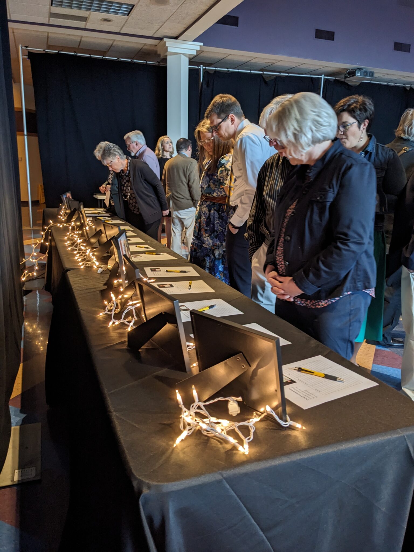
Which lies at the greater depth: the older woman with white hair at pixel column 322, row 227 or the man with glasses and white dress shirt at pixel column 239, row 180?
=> The man with glasses and white dress shirt
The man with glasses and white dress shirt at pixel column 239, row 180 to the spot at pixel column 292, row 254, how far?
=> About 0.99 meters
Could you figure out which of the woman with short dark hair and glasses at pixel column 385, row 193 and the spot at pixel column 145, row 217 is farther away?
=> The spot at pixel column 145, row 217
